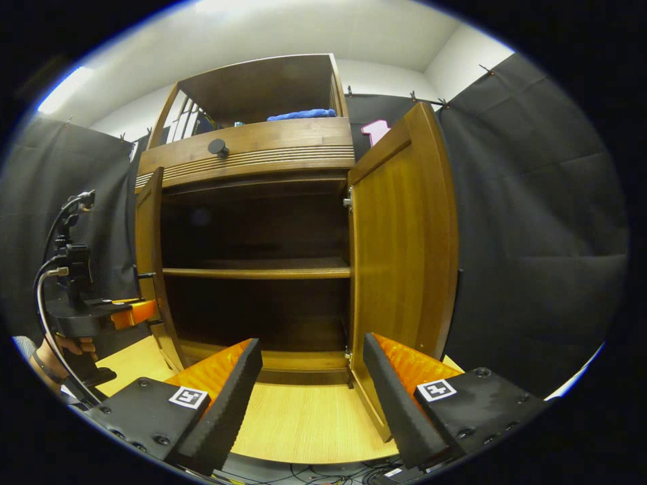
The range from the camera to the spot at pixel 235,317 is 30 inches.
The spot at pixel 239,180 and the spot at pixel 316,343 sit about 22 inches from each other.
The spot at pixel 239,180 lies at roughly 17 inches from the camera.
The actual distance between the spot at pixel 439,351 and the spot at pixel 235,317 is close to 31 inches.
